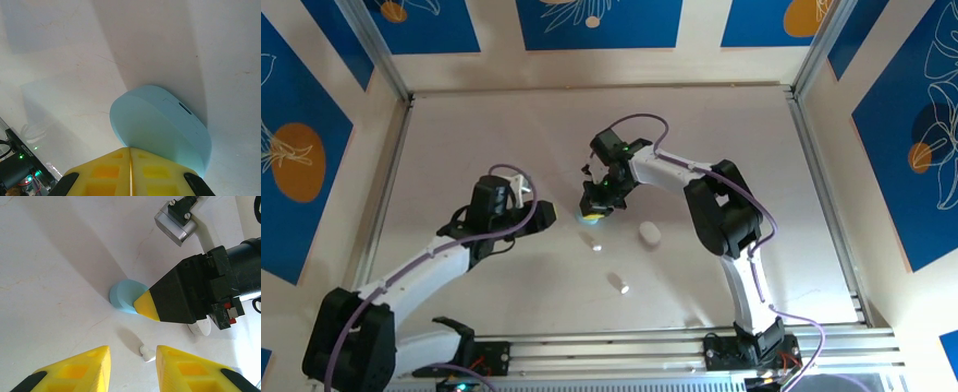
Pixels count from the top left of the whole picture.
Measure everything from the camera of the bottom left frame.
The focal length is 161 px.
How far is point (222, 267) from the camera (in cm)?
12.5
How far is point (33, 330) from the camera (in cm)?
15.2
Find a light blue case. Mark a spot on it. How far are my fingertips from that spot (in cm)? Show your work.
Where the fingertips would meet: at (133, 353), depth ≈ 9.4 cm
Light blue case: at (123, 296), depth ≈ 19.3 cm
Ahead = object depth - fingertip depth = 19.3 - 9.4 = 9.9 cm
Right of the fingertips ≈ -1.0 cm
Down from the fingertips ≈ -3.1 cm
Distance = √(ahead² + right² + down²) = √(9.9² + (-1.0)² + (-3.1)²) = 10.4 cm
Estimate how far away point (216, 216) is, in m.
0.476
